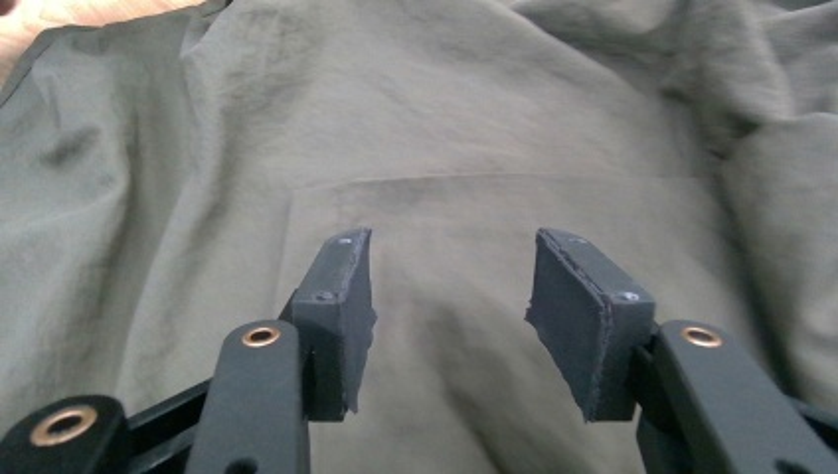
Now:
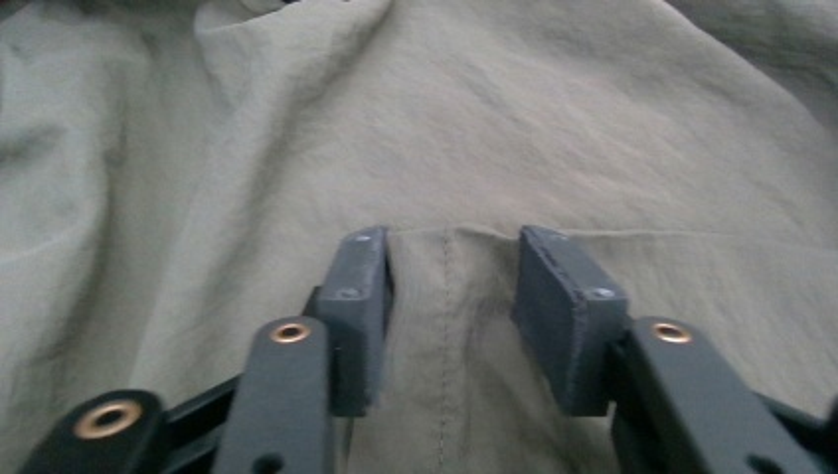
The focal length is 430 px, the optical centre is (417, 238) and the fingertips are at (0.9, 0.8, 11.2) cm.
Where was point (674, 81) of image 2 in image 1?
[533, 73]
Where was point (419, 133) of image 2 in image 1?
[342, 125]
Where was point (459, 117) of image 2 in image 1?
[372, 112]
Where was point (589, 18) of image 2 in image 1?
[470, 32]
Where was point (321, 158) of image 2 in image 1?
[272, 148]
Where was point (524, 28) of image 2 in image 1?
[427, 44]
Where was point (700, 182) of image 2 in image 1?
[545, 142]
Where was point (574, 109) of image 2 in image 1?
[457, 99]
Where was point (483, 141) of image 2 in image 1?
[388, 127]
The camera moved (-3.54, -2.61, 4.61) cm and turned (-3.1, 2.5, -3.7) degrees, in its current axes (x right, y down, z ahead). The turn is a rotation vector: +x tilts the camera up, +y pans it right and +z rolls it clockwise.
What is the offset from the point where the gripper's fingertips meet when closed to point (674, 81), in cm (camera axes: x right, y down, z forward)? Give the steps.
Match in image 1: (533, 73)
Lens distortion: small
Corrected for the turn = (533, 73) rotated by (3.1, -2.5, 3.7) degrees = (527, 55)
Disparity in x = 527 − 674 = -147 px
Pixels from centre = 527 − 417 = 110 px
Depth = (focal length × move right − pixels from centre × move ahead) / disparity = (430 × (-3.54) − 110 × 4.61) / (-147) = (-1522.2 − 507.1) / (-147) = -2029.3 / (-147) = 13.8 cm
Right of the camera ≈ 8.4 cm
Down from the camera ≈ -5.1 cm
Offset = (right, down, depth) − fingertips = (8.4, -5.1, 13.8) − (0.9, 0.8, 11.2) = (7.5, -5.9, 2.6) cm
Between the fingers? no
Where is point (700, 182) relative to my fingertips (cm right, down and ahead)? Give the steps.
Match in image 1: (545, 142)
Lens distortion: small
Corrected for the turn = (545, 142) rotated by (3.1, -2.5, 3.7) degrees = (533, 127)
Disparity in x = 533 − 700 = -167 px
Pixels from centre = 533 − 417 = 116 px
Depth = (focal length × move right − pixels from centre × move ahead) / disparity = (430 × (-3.54) − 116 × 4.61) / (-167) = (-1522.2 − 534.76) / (-167) = -2056.96 / (-167) = 12.3 cm
Right of the camera = (x − centre x) × depth / focal length = (700 − 417) × 12.3 / 430 = 8.1 cm
Down from the camera = (y − centre y) × depth / focal length = (182 − 238) × 12.3 / 430 = -1.6 cm
Offset = (right, down, depth) − fingertips = (8.1, -1.6, 12.3) − (0.9, 0.8, 11.2) = (7.2, -2.4, 1.1) cm
Between the fingers? no
